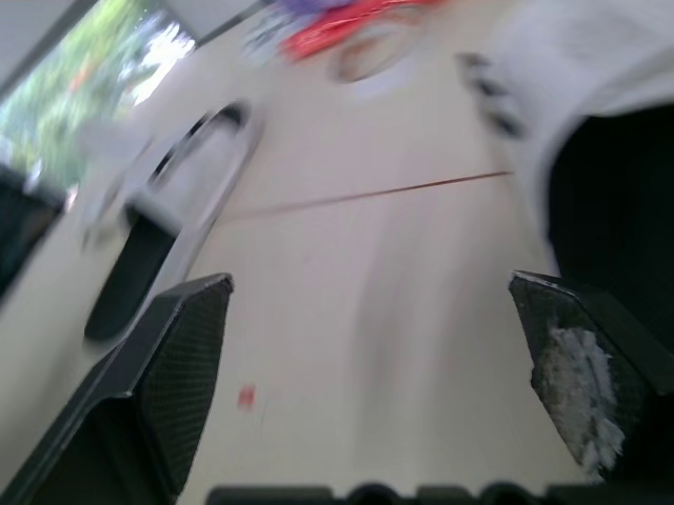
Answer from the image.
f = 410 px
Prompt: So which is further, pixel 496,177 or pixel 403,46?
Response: pixel 403,46

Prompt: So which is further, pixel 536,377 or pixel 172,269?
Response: pixel 172,269

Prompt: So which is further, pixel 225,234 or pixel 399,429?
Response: pixel 225,234

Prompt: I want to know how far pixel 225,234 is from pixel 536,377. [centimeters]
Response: 30.0 centimetres

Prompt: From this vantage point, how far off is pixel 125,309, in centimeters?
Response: 33.7 centimetres

